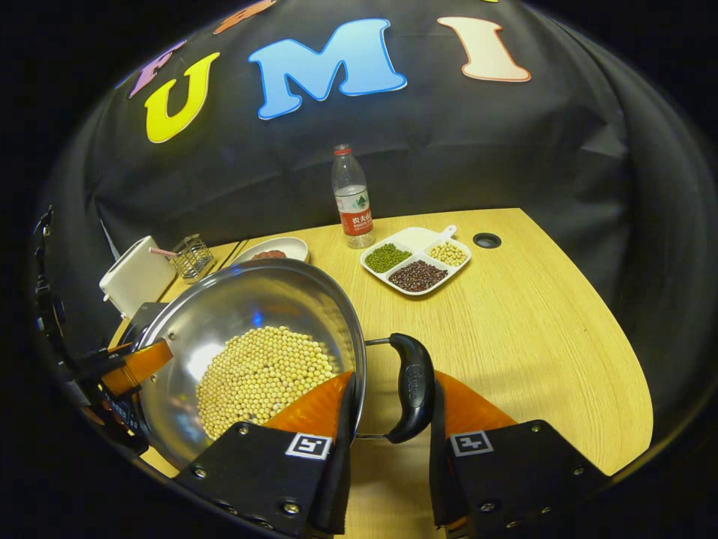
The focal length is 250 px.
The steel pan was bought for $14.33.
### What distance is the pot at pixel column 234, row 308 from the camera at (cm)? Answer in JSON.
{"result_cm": 24.6}

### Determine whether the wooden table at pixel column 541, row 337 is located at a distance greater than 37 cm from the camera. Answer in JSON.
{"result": false}

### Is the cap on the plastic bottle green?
No, the bottle's cap is red.

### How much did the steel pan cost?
The steel pan cost $14.33.

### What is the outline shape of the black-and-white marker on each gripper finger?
Square

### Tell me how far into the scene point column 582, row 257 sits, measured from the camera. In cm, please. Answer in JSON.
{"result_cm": 43.0}

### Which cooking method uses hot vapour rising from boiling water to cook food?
That method is called steaming.

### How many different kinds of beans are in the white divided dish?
Three kinds

